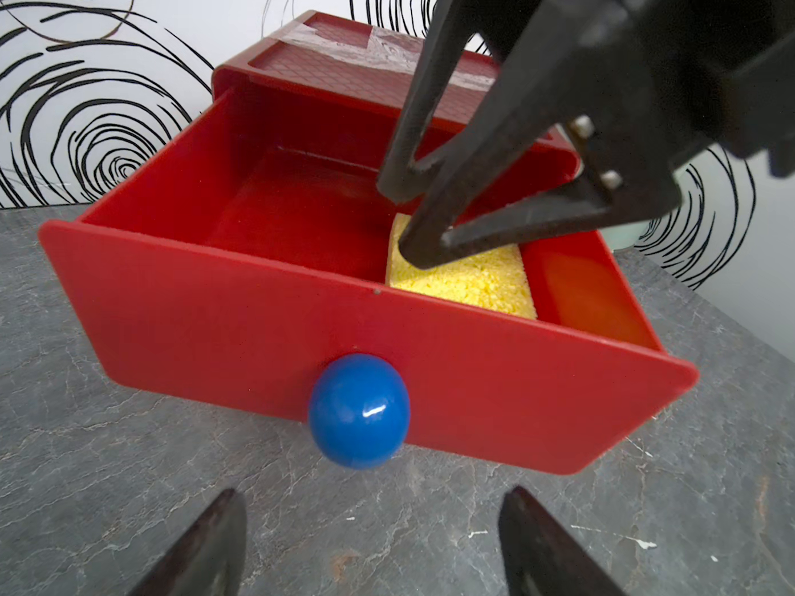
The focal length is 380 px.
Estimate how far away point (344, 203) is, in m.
0.255
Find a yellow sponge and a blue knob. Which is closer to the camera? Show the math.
Yellow sponge: at (483, 279), depth ≈ 17.3 cm
Blue knob: at (361, 396), depth ≈ 10.6 cm
Comparison: 10.6 < 17.3
Closer to the camera: blue knob
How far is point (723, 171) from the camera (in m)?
0.569
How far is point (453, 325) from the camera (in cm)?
11.1
